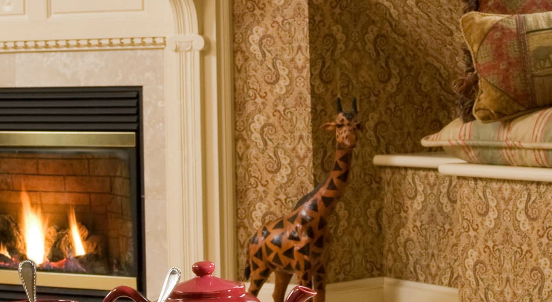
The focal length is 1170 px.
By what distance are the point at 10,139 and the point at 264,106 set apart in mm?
981

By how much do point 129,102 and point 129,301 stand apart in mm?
775

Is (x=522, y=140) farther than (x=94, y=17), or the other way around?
(x=94, y=17)

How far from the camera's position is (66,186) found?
417 cm

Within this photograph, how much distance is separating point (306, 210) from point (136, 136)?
0.83 m

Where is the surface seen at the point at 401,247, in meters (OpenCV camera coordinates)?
(0.41, 0.32, 3.82)

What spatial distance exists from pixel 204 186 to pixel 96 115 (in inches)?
19.4

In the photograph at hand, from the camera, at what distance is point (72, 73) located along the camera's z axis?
4043 millimetres

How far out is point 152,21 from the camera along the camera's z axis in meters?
3.89

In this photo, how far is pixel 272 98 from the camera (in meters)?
3.77

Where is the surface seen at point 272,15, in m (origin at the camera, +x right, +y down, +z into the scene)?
(-0.01, -0.43, 3.75)

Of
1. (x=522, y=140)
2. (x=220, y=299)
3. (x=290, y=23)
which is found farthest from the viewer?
(x=290, y=23)

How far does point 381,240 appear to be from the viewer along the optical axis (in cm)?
388

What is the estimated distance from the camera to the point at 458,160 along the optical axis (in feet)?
11.2

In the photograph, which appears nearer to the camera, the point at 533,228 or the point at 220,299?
the point at 220,299

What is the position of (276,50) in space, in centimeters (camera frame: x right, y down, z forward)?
(0, -32, 375)

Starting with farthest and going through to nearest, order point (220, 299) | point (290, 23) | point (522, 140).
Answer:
point (290, 23) > point (522, 140) > point (220, 299)

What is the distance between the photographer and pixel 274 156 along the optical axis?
3766mm

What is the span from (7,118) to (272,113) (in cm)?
102

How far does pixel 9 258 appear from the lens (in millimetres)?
4290

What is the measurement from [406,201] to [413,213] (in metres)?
0.05

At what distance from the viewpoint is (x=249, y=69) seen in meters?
3.81
